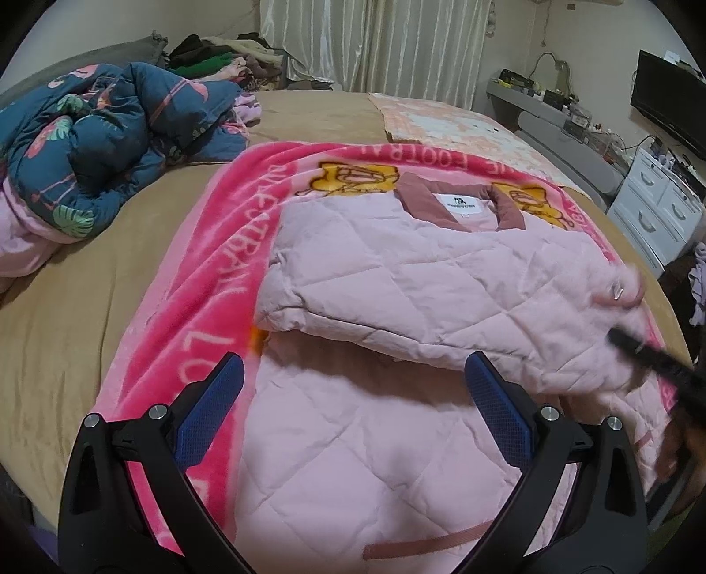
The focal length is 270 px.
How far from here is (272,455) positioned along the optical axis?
0.521 ft

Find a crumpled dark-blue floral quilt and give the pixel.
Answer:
[102, 155]

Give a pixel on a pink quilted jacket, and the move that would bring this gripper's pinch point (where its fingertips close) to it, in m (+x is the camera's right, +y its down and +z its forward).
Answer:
(419,283), offset (0.054, -0.033, 0.081)

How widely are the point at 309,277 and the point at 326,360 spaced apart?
2.87 inches

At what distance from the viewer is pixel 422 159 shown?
56.4cm

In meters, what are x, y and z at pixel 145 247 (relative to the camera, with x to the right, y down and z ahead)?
(-0.355, -0.059, 0.366)

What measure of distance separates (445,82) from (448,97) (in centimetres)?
16.5

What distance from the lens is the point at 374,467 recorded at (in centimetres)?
16.3

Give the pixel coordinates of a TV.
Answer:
(671, 111)

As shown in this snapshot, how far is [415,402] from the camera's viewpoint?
0.666 ft

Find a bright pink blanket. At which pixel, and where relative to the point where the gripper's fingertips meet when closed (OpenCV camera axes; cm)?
[221, 265], offset (-16.4, -5.5, 18.3)

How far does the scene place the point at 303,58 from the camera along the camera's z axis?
1.83m

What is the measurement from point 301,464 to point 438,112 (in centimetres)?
142.7

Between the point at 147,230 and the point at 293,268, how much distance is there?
1.271ft

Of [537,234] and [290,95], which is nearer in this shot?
[537,234]

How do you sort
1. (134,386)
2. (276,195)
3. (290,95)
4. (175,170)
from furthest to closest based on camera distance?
1. (290,95)
2. (175,170)
3. (276,195)
4. (134,386)

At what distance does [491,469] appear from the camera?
155mm

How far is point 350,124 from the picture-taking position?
0.80m

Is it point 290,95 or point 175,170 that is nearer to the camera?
point 175,170

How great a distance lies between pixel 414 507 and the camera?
138 mm

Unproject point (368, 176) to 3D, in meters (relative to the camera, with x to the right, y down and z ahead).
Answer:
(0.032, -0.208, 0.513)
